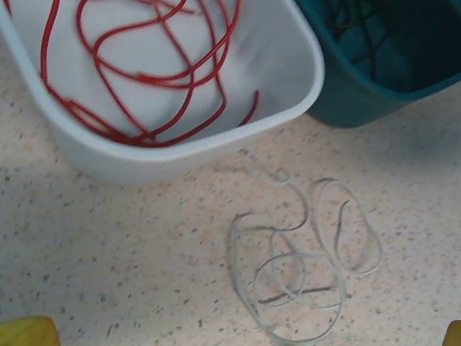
[request] In the wrist view, how should the gripper be shifted to sit in line with the teal bin near (397, 41)?
[reply] right by 14cm, up by 4cm
[request] How far past the fingertips, in the pointing direction, is the teal bin near (397, 41)?
[reply] 32cm
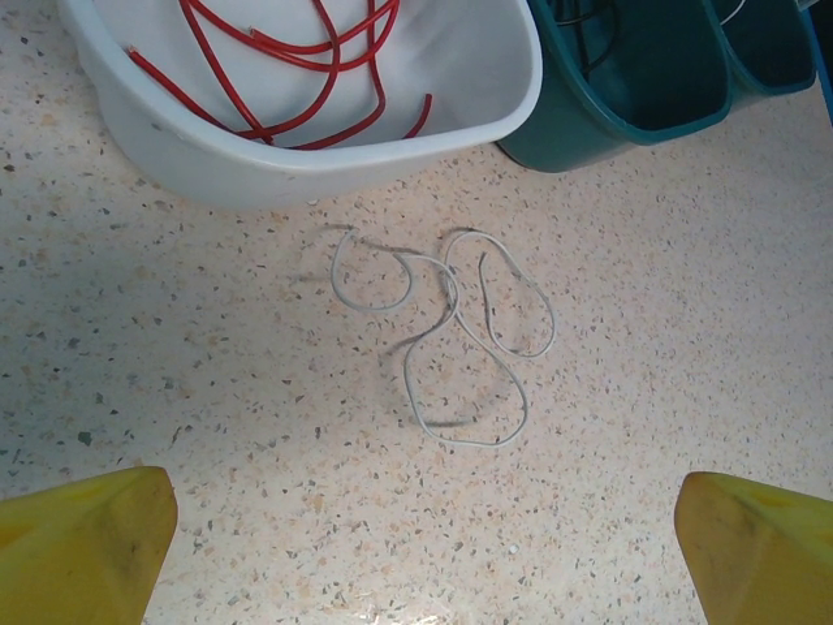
[request] In the wrist view, how should the gripper be shifted to sit in line with the teal bin near (638, 74)?
[reply] right by 14cm, up by 6cm
[request] How far past the fingertips, in the pointing direction, is the teal bin near (638, 74)?
[reply] 30cm
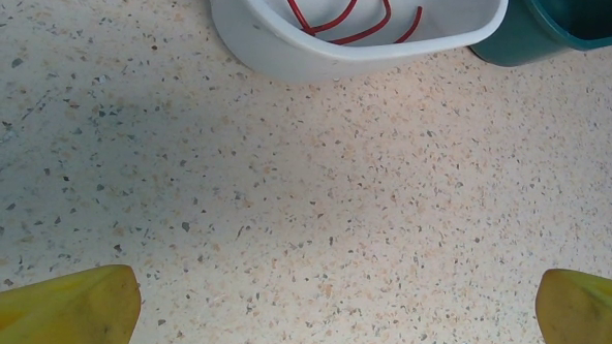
[request] In the wrist view, how should the gripper be shifted to sit in line with the teal container near (598, 2)?
[reply] right by 21cm, up by 3cm
[request] How far past the fingertips, in the pointing direction, is the teal container near (598, 2)?
[reply] 28cm
